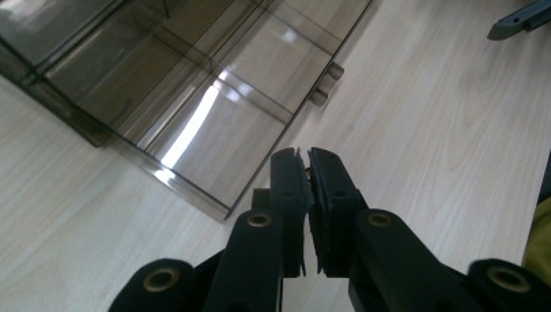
I'm checking: the small handle at x=327, y=82 further than 10 cm from the camera? (yes/no)
Yes
Say the depth of the drawer at x=211, y=120. [cm] No need to be exact.
Around 20 cm.
camera-to-point x=265, y=115 minus camera-to-point x=181, y=222 (cm)? No need to be exact.
3 cm, approximately.
Determine whether point x=372, y=248 or point x=48, y=275 is closer to the camera.
Point x=372, y=248, I think.
Point x=412, y=146 or point x=120, y=136: which one is farther away from the camera?
Point x=412, y=146 is deeper.
How much distance lies between the small handle at x=327, y=82 and the drawer at x=211, y=120, point to point (cm)? No need to be exact.
Looks like 8 cm.
